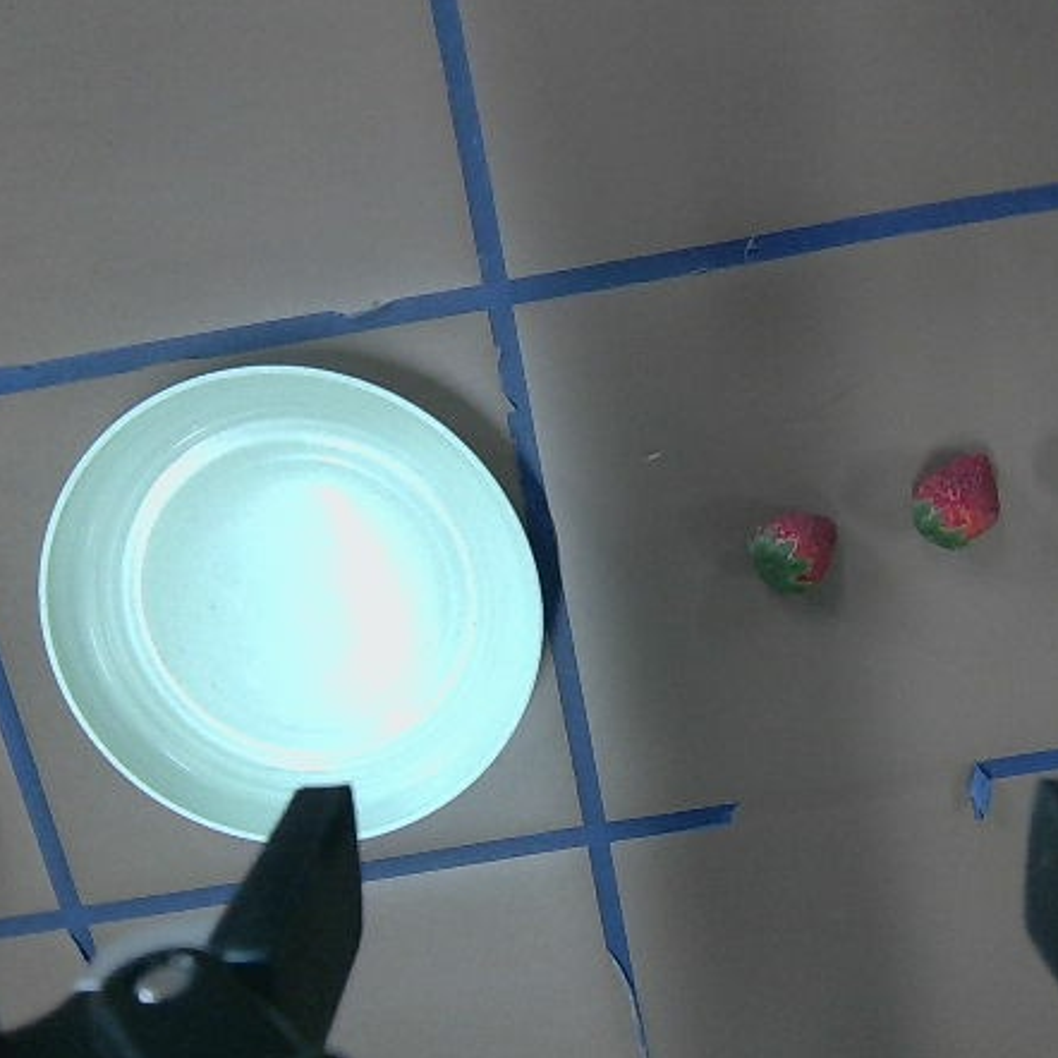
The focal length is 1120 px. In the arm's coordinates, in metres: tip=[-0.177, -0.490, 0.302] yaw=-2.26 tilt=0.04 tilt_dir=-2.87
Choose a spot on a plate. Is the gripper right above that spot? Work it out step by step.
Plate: pixel (293, 599)
Spot straight below the gripper: (633, 468)
Offset right in the picture ~ -0.141 m
Offset up in the picture ~ -0.050 m
Picture right, in the arm's axes = (cos(yaw), sin(yaw)) = (cos(-2.26), sin(-2.26)) = (-0.636, -0.772)
Picture up, in the arm's axes = (-sin(yaw), cos(yaw)) = (0.772, -0.636)
Move = offset right * picture right + offset up * picture up = -0.141 * (-0.636, -0.772) + (-0.050) * (0.772, -0.636) = (0.051, 0.141) m
New position = tip + move = (-0.177, -0.490) + (0.051, 0.141) = (-0.126, -0.349) m
Distance to move = sqrt(0.051**2 + 0.141**2) = 0.150 m
Lined up (within 0.02 m)? 0.150 >= 0.02, so no
